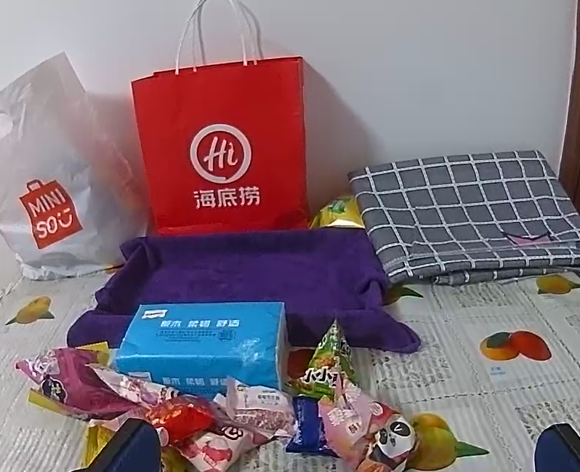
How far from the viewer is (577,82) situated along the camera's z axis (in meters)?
0.614

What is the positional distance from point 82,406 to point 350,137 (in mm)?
538

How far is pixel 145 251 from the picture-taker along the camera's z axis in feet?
2.070

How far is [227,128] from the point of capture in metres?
0.582

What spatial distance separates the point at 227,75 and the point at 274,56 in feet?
0.393

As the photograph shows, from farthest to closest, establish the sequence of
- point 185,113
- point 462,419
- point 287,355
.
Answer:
1. point 185,113
2. point 287,355
3. point 462,419

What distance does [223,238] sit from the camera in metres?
0.641

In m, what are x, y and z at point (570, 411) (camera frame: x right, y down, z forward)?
(0.256, 0.156, 0.329)

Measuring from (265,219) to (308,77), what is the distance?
0.226m

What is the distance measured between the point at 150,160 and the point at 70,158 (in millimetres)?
116

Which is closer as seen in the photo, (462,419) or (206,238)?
(462,419)

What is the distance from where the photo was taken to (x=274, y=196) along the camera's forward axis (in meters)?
0.625

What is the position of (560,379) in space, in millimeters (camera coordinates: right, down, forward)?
(266, 137, 369)

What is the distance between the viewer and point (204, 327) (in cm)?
40.4

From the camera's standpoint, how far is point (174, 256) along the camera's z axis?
645mm

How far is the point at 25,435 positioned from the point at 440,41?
0.742m

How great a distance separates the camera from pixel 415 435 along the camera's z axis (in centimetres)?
30.5

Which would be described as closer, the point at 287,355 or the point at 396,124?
the point at 287,355

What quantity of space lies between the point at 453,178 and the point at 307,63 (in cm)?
28.5

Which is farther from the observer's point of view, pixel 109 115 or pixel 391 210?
pixel 109 115

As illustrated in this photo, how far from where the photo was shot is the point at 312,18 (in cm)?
61.1

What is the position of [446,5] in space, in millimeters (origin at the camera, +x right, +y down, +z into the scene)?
(223, -361, 592)

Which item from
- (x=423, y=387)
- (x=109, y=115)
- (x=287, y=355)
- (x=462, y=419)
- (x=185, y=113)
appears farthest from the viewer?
(x=109, y=115)
